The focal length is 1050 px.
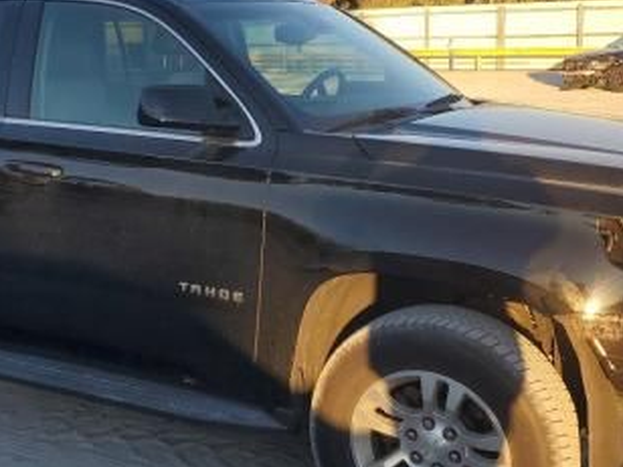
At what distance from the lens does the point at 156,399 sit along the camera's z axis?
13.1ft

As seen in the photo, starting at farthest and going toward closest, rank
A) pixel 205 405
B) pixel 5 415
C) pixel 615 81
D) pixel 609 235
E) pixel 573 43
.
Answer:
pixel 573 43 → pixel 615 81 → pixel 5 415 → pixel 205 405 → pixel 609 235

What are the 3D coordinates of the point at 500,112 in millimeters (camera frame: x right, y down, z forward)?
(803, -518, 4520)

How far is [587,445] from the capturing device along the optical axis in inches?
138

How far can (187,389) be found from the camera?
3999 mm

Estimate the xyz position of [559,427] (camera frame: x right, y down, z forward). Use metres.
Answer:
(0.78, 0.61, 3.37)

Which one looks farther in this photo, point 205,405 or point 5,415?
point 5,415

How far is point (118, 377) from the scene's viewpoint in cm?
411

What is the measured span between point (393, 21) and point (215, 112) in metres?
38.3

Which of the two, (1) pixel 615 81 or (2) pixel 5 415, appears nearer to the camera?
(2) pixel 5 415

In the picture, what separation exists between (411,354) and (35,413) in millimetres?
2246

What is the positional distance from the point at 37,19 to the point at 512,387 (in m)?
2.48

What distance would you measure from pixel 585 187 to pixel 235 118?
126 cm

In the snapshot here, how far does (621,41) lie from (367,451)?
80.9ft

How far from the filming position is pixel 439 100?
15.2ft

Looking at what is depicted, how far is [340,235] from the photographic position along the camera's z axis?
3.57 m

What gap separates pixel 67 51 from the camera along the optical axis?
430 centimetres

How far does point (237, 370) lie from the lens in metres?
3.87

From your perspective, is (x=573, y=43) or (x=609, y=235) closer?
(x=609, y=235)

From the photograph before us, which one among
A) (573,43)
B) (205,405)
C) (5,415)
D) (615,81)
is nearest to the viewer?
(205,405)

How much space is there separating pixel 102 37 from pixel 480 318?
6.34 ft

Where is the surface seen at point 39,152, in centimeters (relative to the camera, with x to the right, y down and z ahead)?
(-110, -33, 417)

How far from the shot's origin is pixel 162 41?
410cm
